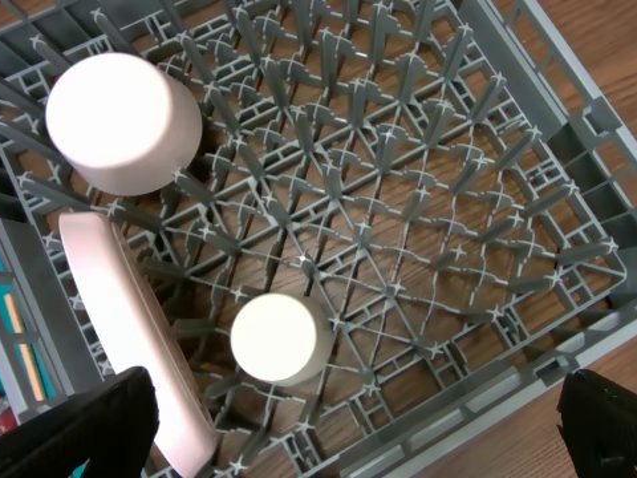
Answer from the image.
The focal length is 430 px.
Determine the axial distance between the fingertips and the upturned bowl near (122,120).
Answer: roughly 26.8 centimeters
From the camera's perspective on the wrist, up or down to point at the upturned bowl?
Answer: up
Estimate how far the grey dish rack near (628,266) sits to the left or right of the gripper tips.
Answer: right 24.3 centimeters
How far to go forward till I'm level with the pink-white plate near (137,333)?
Answer: roughly 10.2 centimeters
Project the fingertip-to-cup vector onto the approach axis: how long is it?
Answer: roughly 16.1 centimeters
